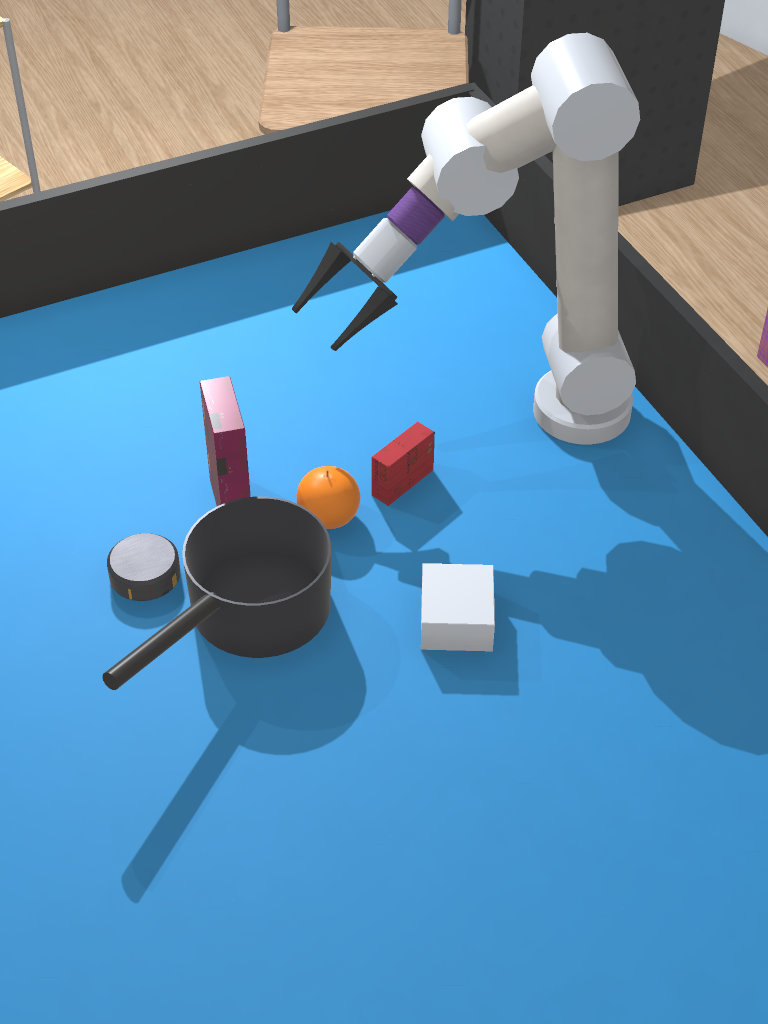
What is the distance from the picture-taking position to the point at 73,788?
5.612 ft

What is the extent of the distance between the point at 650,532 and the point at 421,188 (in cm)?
50.5

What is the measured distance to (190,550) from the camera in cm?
185.3

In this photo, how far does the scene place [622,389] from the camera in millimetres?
2034

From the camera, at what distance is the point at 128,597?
6.201 feet

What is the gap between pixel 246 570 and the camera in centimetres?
192.5

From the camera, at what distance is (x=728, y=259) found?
12.276 ft

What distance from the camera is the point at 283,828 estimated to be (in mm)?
1676

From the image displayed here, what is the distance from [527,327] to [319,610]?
624 millimetres

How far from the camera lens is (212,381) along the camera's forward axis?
1.915 m

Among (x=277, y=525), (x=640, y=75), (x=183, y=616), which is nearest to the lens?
(x=183, y=616)

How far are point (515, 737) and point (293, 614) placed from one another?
283 mm

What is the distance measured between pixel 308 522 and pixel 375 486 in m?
0.152

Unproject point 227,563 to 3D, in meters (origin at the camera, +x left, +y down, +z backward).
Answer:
(0.189, 0.062, -1.933)

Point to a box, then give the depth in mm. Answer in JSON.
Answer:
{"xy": [402, 463], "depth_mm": 1979}

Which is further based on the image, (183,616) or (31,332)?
(31,332)

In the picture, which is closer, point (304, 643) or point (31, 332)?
point (304, 643)

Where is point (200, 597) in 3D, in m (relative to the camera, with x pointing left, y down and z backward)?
(0.207, 0.096, -1.797)
